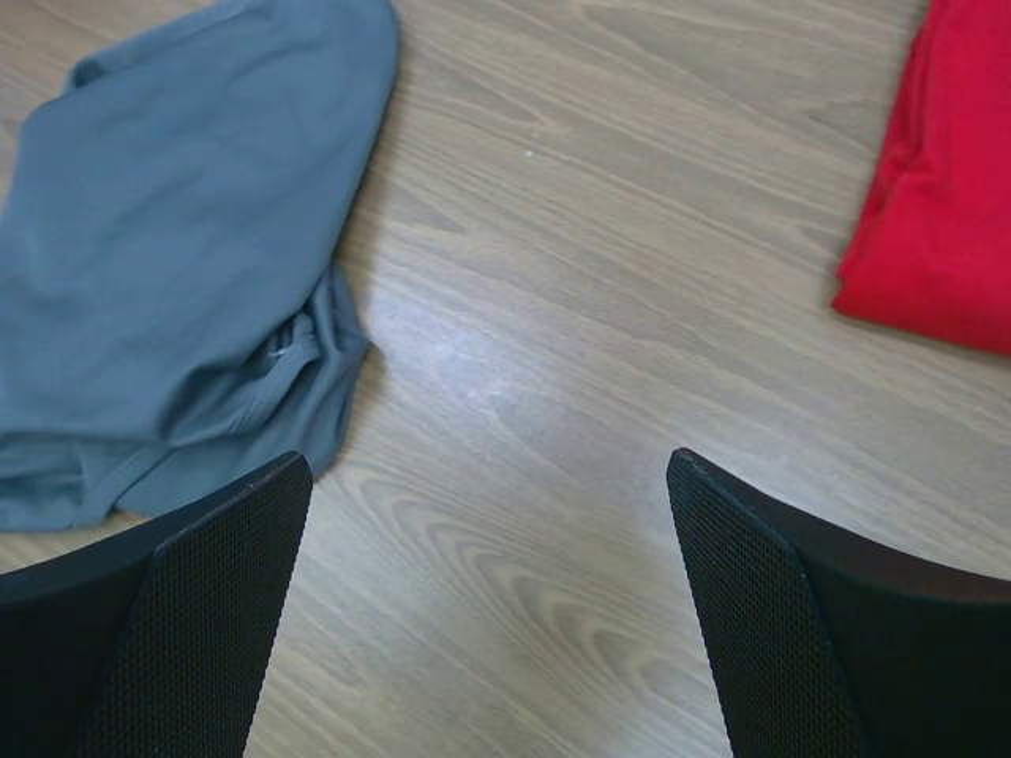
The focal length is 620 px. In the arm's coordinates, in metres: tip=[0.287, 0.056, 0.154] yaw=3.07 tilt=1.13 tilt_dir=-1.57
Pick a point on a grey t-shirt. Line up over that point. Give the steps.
Grey t-shirt: pixel (184, 343)
Spot straight below the gripper: (548, 502)
Offset right in the picture ≈ -0.158 m
Offset up in the picture ≈ 0.071 m
Picture right, in the arm's axes = (cos(yaw), sin(yaw)) = (cos(3.07), sin(3.07)) = (-0.997, 0.072)
Picture up, in the arm's axes = (-sin(yaw), cos(yaw)) = (-0.072, -0.997)
Move = offset right × picture right + offset up × picture up = -0.158 × (-0.997, 0.072) + 0.071 × (-0.072, -0.997) = (0.152, -0.082) m
Goal = tip + move = (0.287, 0.056) + (0.152, -0.082) = (0.439, -0.026) m
Distance to move = √(0.152² + (-0.082)²) = 0.173 m
Lined up to begin with (within 0.02 m)? 0.173 ≥ 0.02, so no
